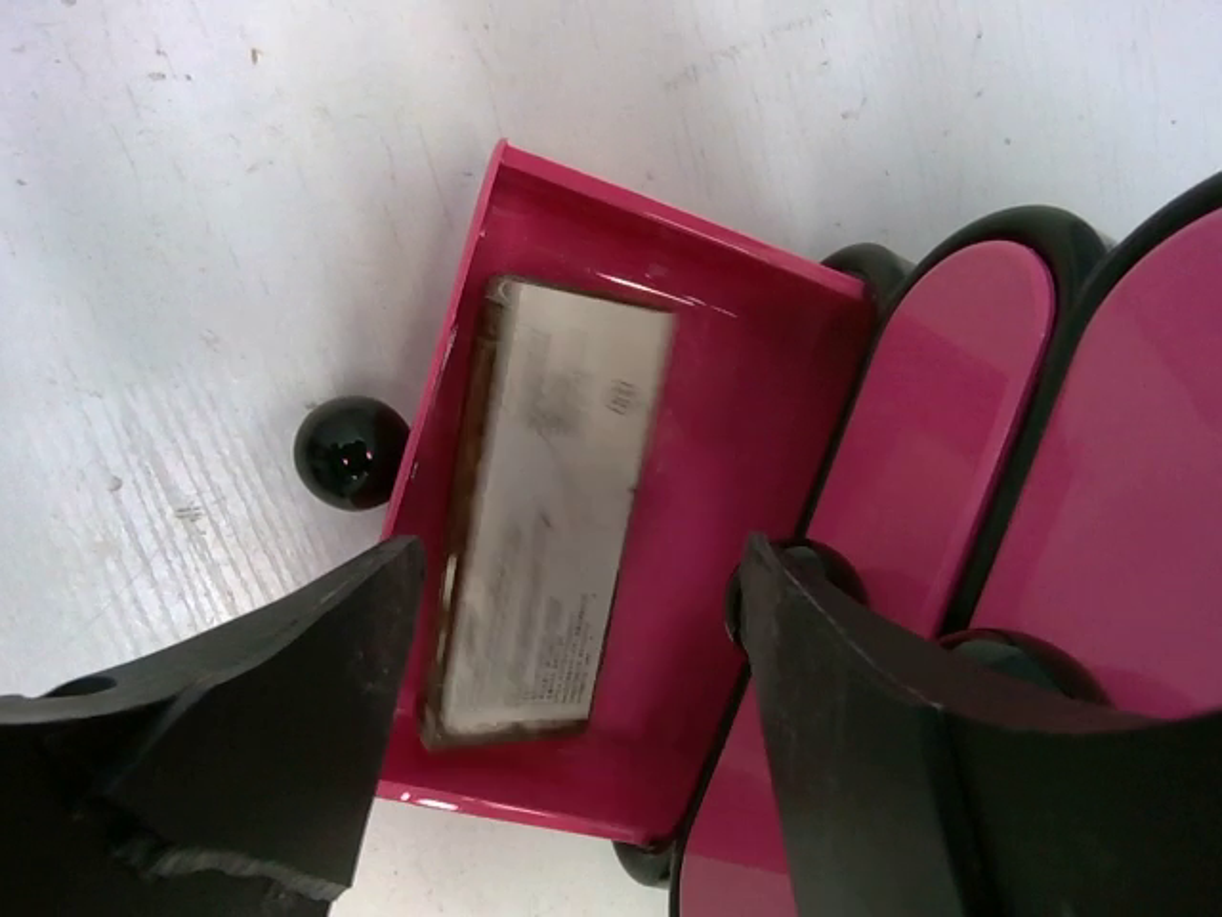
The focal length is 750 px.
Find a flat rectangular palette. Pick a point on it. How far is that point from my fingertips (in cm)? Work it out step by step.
Where the fingertips would meet: at (579, 553), depth ≈ 14.9 cm
Flat rectangular palette: at (545, 505), depth ≈ 20.4 cm
Ahead = object depth − fingertip depth = 20.4 − 14.9 = 5.5 cm
Right of the fingertips ≈ -1.2 cm
Down from the fingertips ≈ -0.7 cm
Total distance = √(ahead² + right² + down²) = √(5.5² + (-1.2)² + (-0.7)²) = 5.7 cm
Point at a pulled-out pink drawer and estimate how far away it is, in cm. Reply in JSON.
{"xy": [755, 440], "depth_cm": 24.3}
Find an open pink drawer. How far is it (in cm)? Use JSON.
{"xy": [764, 365], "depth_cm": 24.0}
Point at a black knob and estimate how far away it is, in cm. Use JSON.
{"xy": [348, 453], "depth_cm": 18.7}
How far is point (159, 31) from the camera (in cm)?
19.1
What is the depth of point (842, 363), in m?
0.236
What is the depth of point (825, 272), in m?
0.205
